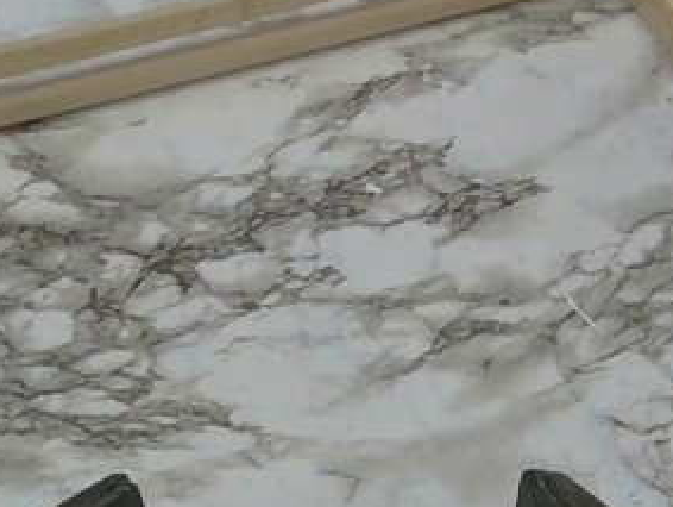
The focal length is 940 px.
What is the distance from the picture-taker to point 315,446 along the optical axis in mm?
395

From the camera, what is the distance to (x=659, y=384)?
0.421 metres

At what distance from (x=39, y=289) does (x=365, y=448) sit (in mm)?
168

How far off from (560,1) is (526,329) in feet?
0.778

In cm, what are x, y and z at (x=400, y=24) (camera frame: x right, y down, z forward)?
(3.7, -12.8, 54.9)

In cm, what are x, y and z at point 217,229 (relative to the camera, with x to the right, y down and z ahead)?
(-5.7, -1.0, 46.1)

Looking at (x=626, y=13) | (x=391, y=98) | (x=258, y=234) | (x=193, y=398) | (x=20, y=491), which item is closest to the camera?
(x=20, y=491)

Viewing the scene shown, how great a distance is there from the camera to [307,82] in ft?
1.720

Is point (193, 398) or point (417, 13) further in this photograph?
point (417, 13)

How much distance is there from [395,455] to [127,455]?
11.4cm

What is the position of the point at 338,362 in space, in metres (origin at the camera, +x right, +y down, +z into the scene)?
(0.001, 0.050, 0.420)

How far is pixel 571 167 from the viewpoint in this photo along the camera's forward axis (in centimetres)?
49.8

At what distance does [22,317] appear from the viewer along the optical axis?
0.426 metres

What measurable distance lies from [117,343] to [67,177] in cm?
10.1

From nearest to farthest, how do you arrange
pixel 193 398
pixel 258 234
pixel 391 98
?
pixel 193 398 → pixel 258 234 → pixel 391 98

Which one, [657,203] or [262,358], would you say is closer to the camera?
[262,358]

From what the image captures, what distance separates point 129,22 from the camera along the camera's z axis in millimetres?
477

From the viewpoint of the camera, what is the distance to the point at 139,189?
0.473m

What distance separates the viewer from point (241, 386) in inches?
16.15

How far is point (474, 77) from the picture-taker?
0.533 m

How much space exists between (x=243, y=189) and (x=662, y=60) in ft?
0.851

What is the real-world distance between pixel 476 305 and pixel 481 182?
0.077 metres

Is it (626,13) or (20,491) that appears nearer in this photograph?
(20,491)
